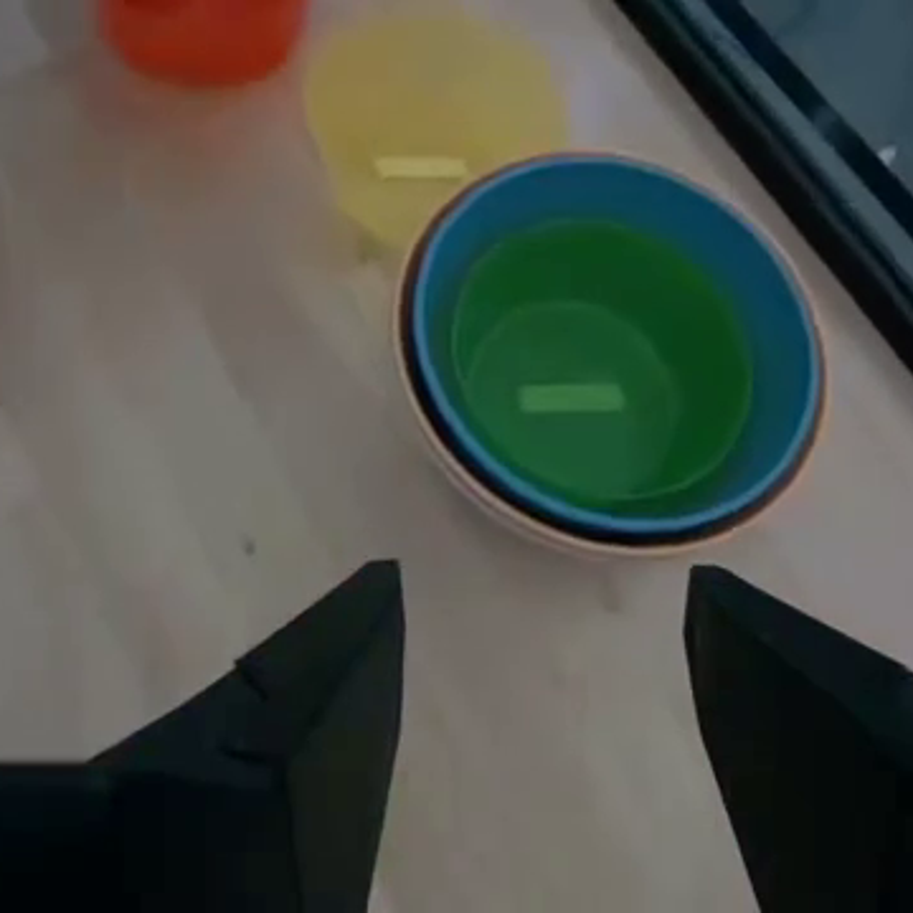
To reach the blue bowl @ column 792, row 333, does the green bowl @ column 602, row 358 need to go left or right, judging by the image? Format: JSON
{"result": "right"}
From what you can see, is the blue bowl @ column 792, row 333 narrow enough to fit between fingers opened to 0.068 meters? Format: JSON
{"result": false}
